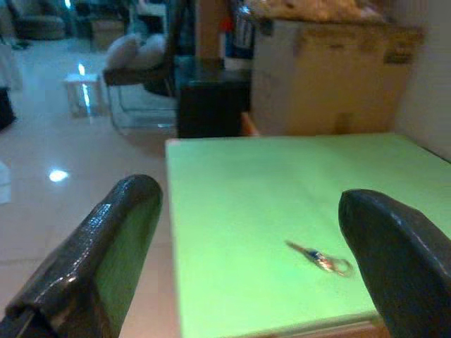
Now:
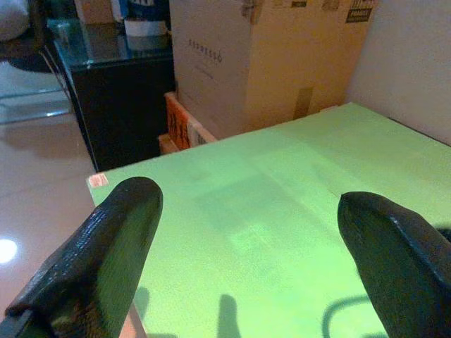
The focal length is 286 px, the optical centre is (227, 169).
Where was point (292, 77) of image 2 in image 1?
[331, 102]
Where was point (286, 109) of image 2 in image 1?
[326, 128]
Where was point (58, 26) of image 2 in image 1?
[181, 60]
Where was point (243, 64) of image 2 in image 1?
[290, 88]
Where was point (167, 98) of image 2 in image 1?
[242, 115]
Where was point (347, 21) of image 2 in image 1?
[386, 63]
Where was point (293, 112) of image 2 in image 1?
[332, 130]
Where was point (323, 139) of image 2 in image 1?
[347, 151]
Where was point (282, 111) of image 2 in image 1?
[322, 129]
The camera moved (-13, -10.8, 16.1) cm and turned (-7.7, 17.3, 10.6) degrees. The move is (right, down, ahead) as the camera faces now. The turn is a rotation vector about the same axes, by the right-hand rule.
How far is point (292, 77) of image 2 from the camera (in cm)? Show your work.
Match in image 1: (331, 102)
Lens distortion: small
Without the rotation = (331, 102) rotated by (7.7, -17.3, -10.6) degrees = (226, 55)
Disparity in x = 226 - 292 = -66 px
Pixels from centre = 226 - 227 = -1 px
Depth = (focal length * move right - pixels from centre * move ahead) / disparity = (286 * (-13) - (-1) * 16.1) / (-66) = (-3718 - (-16.1)) / (-66) = -3701.9 / (-66) = 56.1 cm
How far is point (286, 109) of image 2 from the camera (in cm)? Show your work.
Match in image 1: (326, 128)
Lens distortion: small
Without the rotation = (326, 128) rotated by (7.7, -17.3, -10.6) degrees = (225, 81)
Disparity in x = 225 - 286 = -61 px
Pixels from centre = 225 - 227 = -2 px
Depth = (focal length * move right - pixels from centre * move ahead) / disparity = (286 * (-13) - (-2) * 16.1) / (-61) = (-3718 - (-32.2)) / (-61) = -3685.8 / (-61) = 60.4 cm
